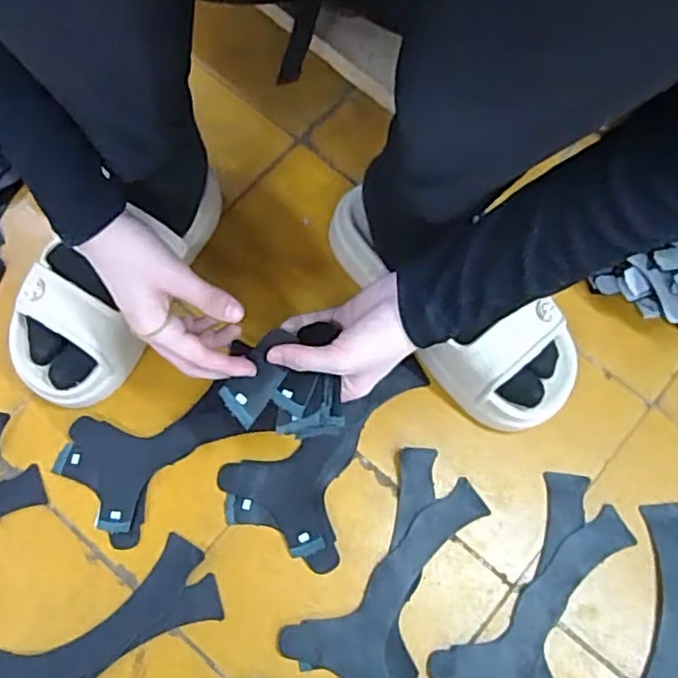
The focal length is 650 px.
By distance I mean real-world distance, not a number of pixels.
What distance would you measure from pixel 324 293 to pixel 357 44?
19.7cm

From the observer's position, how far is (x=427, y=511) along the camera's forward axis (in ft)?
1.734

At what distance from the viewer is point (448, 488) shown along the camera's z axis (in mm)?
539

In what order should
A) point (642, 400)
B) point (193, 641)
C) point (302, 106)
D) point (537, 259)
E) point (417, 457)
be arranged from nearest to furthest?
point (537, 259), point (193, 641), point (417, 457), point (642, 400), point (302, 106)

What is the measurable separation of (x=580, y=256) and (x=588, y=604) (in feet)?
0.942

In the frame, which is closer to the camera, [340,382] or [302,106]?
[340,382]

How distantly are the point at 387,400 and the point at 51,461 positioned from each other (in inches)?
11.23

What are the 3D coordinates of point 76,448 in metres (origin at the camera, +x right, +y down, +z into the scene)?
(-0.218, 0.090, 0.502)

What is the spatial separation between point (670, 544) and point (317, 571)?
0.923 feet

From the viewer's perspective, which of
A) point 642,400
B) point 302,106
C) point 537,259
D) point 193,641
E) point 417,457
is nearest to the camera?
point 537,259

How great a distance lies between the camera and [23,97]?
37.4cm

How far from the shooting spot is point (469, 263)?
1.389ft

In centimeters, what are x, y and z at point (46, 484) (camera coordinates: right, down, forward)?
(-23.8, 11.8, 48.8)

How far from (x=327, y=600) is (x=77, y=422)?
0.819ft

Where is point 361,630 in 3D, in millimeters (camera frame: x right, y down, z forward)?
(17, 225, 481)

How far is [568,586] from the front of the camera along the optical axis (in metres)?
0.519

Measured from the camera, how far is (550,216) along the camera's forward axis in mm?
392

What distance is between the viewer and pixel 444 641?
0.489 metres

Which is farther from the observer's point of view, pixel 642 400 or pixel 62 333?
pixel 642 400

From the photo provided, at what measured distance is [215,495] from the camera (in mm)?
508

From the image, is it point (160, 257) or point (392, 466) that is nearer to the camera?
point (160, 257)

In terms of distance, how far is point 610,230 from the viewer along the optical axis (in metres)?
0.375

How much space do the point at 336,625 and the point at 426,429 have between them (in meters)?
0.178
